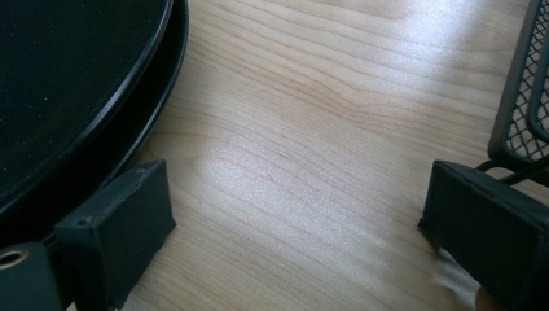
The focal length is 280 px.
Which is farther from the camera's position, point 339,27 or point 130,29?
point 339,27

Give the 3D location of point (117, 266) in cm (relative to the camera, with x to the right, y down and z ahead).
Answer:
(-3.5, 2.5, 6.3)

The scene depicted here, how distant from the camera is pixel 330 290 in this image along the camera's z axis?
8.8 centimetres

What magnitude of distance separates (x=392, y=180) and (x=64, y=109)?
0.12 metres

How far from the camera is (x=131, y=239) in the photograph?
0.07 m

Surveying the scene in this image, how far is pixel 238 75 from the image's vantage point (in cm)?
12.9

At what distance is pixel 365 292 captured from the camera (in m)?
0.09

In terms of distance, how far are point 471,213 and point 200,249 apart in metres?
0.08

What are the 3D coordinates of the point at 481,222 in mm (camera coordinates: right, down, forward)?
(49, 16, 65)

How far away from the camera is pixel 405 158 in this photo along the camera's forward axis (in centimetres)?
10.9

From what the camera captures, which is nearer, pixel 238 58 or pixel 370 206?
pixel 370 206

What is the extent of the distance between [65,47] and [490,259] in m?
0.16

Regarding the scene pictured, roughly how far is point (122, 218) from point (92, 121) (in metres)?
0.03

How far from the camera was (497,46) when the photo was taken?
0.14m

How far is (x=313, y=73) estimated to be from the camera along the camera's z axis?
130 mm

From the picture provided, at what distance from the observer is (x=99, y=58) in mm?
108

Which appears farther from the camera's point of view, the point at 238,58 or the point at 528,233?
the point at 238,58
